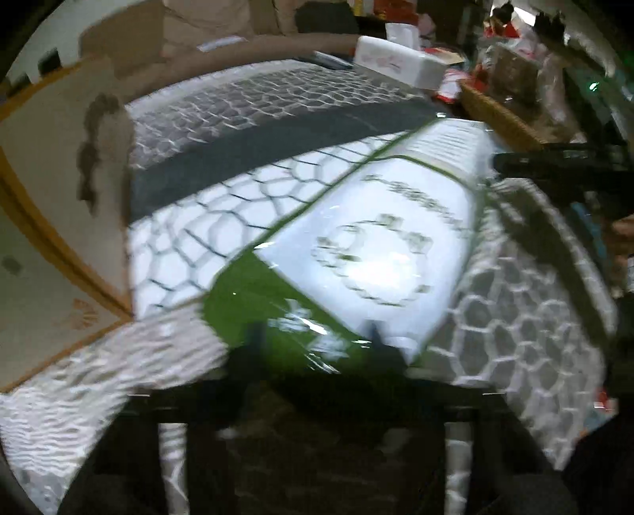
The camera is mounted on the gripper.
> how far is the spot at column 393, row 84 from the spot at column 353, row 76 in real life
9.2 cm.
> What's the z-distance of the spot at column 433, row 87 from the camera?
36.0 cm.
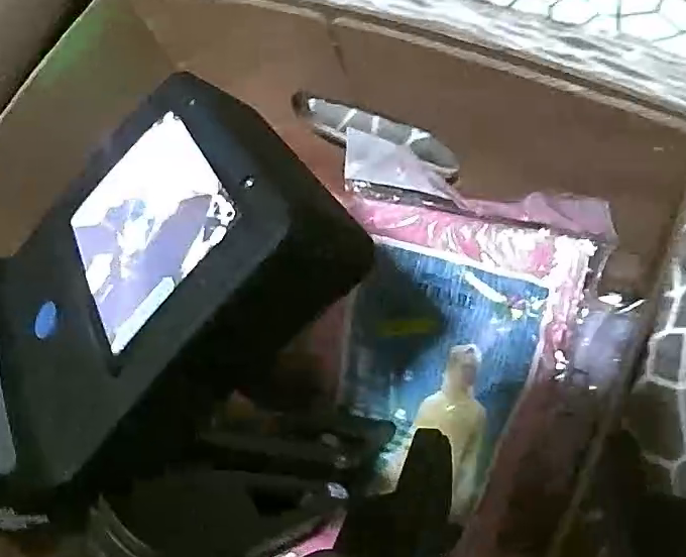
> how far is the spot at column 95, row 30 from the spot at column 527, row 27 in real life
24.3 cm.
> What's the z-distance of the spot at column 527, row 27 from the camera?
34.0 cm.
